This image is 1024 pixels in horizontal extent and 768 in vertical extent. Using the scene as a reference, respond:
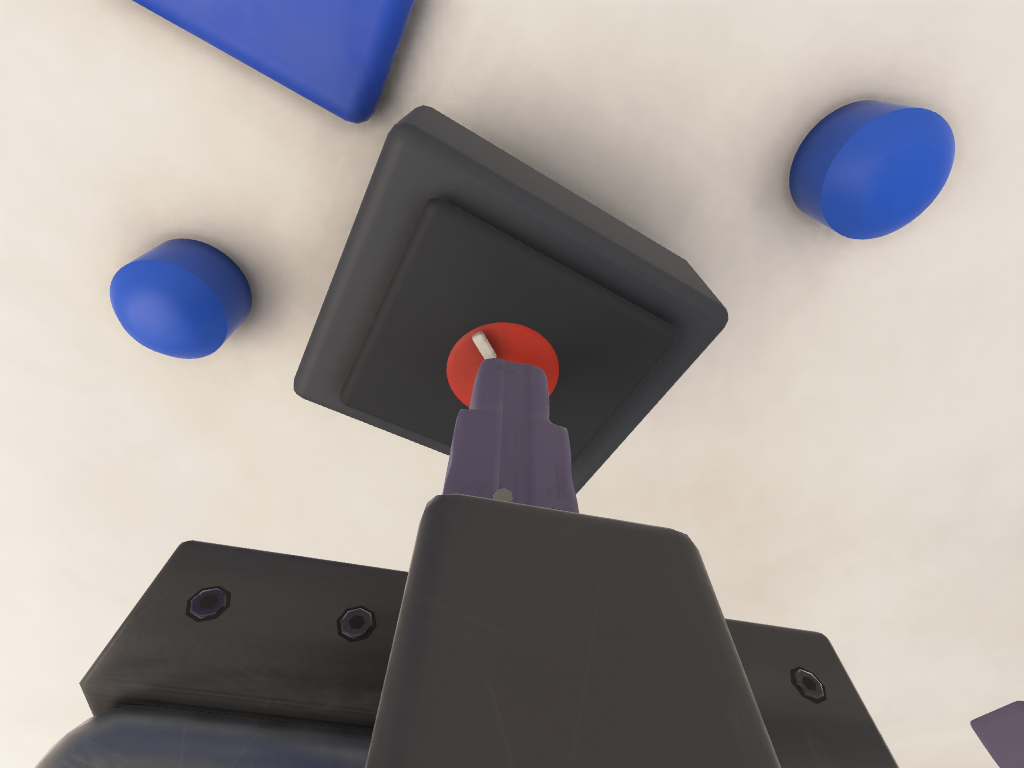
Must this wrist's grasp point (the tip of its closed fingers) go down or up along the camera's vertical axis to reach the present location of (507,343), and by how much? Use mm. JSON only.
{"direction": "up", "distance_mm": 18}

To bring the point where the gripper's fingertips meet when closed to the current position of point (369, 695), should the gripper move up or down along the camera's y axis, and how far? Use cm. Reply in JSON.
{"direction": "down", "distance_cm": 3.0}

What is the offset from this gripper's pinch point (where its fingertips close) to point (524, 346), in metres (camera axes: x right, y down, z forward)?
(0.006, -0.018, 0.014)

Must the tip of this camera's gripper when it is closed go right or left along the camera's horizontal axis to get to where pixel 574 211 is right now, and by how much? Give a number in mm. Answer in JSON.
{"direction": "right", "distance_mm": 23}

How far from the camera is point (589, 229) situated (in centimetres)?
16.3

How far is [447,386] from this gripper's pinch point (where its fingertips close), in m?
0.03

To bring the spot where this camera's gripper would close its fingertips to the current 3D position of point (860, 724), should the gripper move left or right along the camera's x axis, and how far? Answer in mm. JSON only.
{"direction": "right", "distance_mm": 47}

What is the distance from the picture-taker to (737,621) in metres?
0.08

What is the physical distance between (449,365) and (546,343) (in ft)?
0.11

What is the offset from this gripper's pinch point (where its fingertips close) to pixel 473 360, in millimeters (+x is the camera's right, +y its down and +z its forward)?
(-11, -13, 17)

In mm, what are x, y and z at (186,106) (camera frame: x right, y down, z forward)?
(-135, -115, 210)

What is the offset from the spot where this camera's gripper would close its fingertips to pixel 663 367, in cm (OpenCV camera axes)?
(5.8, -1.1, 3.0)

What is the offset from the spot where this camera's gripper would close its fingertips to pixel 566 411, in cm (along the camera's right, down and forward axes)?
(2.2, 0.5, 3.1)

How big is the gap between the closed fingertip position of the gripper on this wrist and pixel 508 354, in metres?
0.02

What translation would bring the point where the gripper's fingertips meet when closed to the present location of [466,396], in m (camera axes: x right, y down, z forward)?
(-0.014, 0.000, 0.025)

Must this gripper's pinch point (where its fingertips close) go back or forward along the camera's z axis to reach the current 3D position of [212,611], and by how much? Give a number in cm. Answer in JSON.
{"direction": "back", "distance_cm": 9.8}

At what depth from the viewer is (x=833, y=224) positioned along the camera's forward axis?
21.2cm

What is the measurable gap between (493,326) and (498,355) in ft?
0.04

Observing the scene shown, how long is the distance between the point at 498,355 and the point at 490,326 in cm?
1.1

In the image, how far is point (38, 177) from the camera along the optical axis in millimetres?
225
